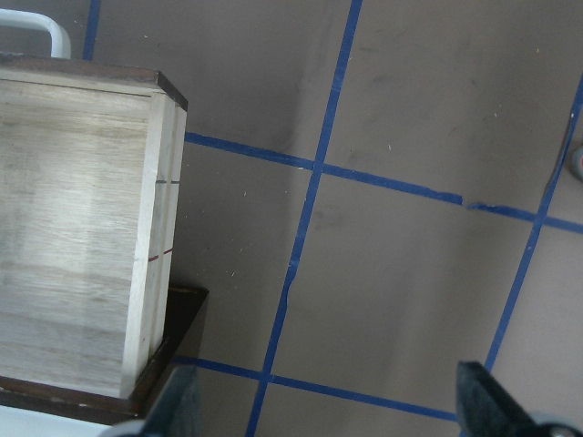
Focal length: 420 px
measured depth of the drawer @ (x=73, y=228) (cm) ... 32.0
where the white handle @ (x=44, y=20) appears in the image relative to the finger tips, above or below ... above
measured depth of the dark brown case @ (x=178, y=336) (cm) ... 34.8
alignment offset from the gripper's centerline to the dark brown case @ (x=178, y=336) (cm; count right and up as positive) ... (-10.8, -5.7)
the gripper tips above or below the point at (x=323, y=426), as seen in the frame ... above
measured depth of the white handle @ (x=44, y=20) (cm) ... 27.6
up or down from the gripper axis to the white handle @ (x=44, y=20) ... up
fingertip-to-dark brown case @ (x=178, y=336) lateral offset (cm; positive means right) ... -10.8
